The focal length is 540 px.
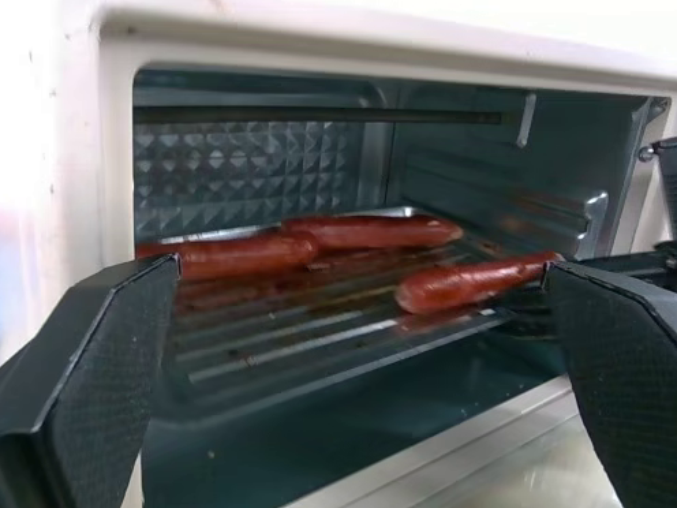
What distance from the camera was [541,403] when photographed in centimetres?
28.7

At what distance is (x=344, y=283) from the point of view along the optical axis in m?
0.29

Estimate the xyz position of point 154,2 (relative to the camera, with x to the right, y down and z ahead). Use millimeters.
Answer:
(-36, -50, 103)

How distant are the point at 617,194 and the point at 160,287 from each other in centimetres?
26.7

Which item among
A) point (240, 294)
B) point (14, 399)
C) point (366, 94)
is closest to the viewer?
point (14, 399)

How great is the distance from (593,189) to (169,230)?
28.7 cm

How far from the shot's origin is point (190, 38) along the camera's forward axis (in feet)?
0.38

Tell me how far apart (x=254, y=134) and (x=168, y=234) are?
10.1 centimetres

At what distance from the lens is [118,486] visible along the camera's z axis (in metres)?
0.07

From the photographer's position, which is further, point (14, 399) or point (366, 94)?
point (366, 94)

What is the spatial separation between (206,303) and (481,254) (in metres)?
0.18

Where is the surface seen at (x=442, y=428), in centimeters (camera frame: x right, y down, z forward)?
(5.2, 8.8, 27.3)

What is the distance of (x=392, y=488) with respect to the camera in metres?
0.23

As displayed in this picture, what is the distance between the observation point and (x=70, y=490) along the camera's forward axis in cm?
6.0

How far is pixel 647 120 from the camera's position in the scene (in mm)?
257

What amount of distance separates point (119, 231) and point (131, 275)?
0.126ft

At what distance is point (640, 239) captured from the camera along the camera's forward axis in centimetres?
28.3

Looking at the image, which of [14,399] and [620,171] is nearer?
[14,399]

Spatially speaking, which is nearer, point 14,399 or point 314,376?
point 14,399

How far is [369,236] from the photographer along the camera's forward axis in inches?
12.21

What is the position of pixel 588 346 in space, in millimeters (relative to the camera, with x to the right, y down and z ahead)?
(41, 15, 88)

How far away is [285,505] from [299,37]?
0.18 m

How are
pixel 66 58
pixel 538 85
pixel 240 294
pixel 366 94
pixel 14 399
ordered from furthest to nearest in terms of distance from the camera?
pixel 366 94, pixel 240 294, pixel 538 85, pixel 66 58, pixel 14 399
